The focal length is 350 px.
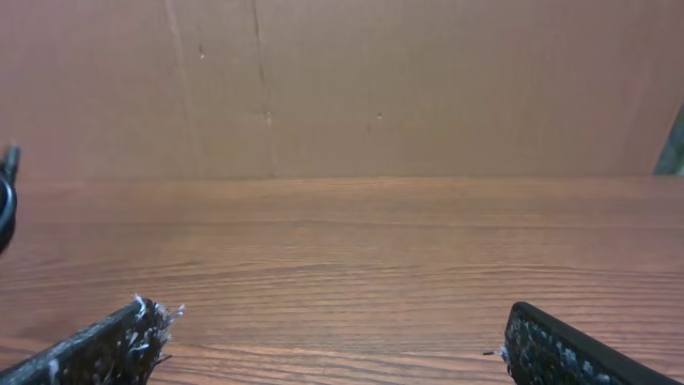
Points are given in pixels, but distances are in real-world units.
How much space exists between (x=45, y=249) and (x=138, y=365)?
51.8 cm

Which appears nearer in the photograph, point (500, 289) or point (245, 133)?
point (500, 289)

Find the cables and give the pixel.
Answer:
(5, 203)

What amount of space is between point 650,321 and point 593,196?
267 mm

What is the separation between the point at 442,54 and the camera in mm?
541

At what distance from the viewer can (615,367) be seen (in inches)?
2.39

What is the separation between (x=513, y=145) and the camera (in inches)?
23.30

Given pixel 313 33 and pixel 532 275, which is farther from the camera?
pixel 313 33

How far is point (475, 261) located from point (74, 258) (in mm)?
501

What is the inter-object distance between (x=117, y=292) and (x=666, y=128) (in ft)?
2.705

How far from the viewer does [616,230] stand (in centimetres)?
44.4

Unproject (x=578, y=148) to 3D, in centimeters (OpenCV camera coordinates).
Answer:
(40.7, -7.2, 58.4)

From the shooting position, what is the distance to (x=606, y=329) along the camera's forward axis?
1.003 ft

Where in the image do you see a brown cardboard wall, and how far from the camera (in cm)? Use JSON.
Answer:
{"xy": [429, 87], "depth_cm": 56.4}

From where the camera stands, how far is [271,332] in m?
0.321

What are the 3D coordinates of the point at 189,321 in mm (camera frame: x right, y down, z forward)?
(-146, 128, 338)

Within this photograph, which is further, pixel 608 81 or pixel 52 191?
pixel 52 191

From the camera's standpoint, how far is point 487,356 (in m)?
0.288

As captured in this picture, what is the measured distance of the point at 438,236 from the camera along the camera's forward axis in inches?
17.68
